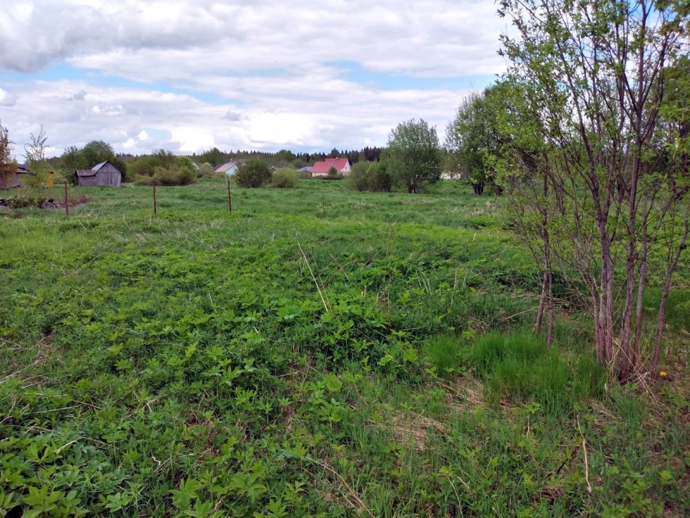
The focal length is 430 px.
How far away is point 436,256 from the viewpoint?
24.7 feet

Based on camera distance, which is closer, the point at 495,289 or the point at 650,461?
the point at 650,461

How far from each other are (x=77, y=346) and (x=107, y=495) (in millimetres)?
2385

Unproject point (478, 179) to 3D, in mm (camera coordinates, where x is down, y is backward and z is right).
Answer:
(-1017, -5523, 1712)

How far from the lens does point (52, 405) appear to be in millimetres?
3352

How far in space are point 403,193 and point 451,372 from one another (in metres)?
27.1

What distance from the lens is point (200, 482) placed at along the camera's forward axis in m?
2.70

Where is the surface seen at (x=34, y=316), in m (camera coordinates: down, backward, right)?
(0.69, -5.11, -3.70)

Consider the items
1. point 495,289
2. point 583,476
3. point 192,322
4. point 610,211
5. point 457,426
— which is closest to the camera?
point 583,476

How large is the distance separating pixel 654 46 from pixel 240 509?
14.5 feet

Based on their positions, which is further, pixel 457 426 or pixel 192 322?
pixel 192 322

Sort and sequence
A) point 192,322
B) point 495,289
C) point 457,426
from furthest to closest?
1. point 495,289
2. point 192,322
3. point 457,426

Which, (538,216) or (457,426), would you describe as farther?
(538,216)

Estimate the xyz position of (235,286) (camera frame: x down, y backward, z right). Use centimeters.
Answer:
(39, -605, -154)

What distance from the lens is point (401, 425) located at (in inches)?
131

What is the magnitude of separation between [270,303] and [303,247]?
2766mm

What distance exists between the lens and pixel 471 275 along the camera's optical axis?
6.57 meters

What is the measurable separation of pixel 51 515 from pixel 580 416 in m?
3.61

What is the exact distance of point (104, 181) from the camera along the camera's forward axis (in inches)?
1927

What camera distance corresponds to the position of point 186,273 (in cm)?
668

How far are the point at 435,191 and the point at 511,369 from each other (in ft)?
111

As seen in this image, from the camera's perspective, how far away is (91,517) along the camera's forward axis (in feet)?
8.14

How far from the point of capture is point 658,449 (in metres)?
2.96
